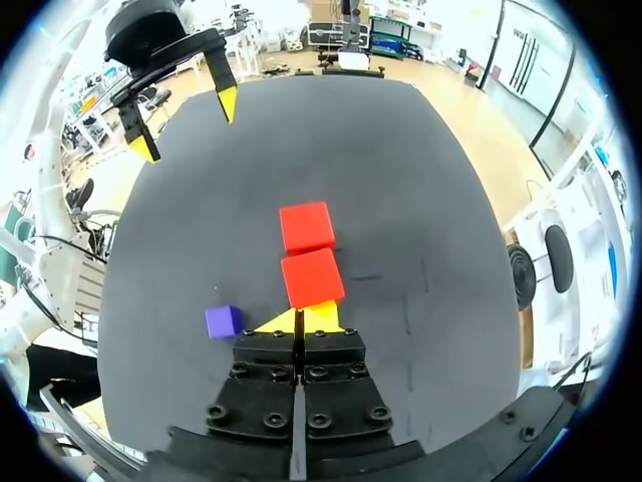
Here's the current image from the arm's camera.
1. check: width of the small red cube at pixel (311, 273) < 1.9cm?
no
2. Looking at this photo, what's the depth of the small red cube at pixel (311, 273) in cm? Just the number.
11.6
3. I want to know how far the purple cube at pixel (224, 321) is from the small red cube at pixel (311, 273). Give it in cm. Just the number.
12.7
